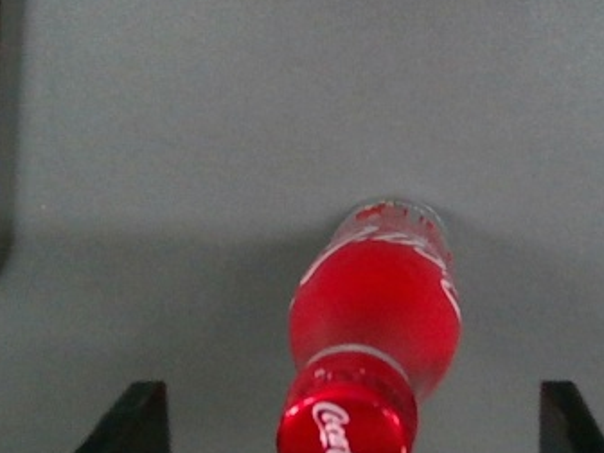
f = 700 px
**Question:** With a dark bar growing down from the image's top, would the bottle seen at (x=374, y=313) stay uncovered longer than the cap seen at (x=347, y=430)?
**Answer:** no

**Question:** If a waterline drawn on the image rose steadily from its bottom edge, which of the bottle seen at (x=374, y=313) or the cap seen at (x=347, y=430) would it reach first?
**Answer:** the cap

